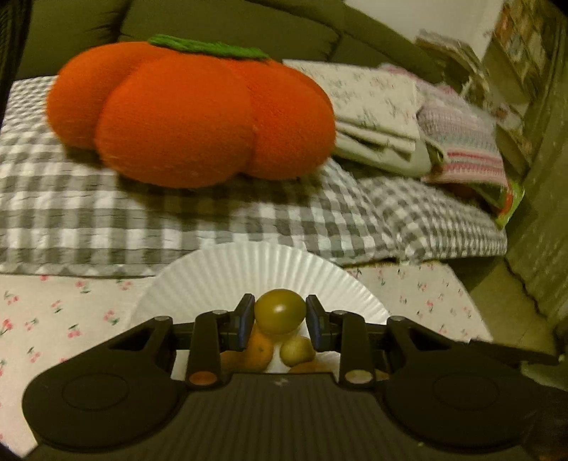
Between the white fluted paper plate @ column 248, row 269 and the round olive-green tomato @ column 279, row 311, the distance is 7.8 cm.
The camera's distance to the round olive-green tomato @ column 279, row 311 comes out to 14.6 cm.
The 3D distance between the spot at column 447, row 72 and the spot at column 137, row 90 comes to 119.0 cm.
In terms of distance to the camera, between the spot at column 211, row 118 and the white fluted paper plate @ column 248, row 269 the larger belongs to the white fluted paper plate @ column 248, row 269.
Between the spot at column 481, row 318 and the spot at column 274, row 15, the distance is 79.9 cm.
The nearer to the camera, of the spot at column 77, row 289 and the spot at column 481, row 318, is the spot at column 77, row 289.
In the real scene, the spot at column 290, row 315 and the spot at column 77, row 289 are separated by 17.4 cm, point to point.
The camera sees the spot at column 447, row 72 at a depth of 78.7 cm.
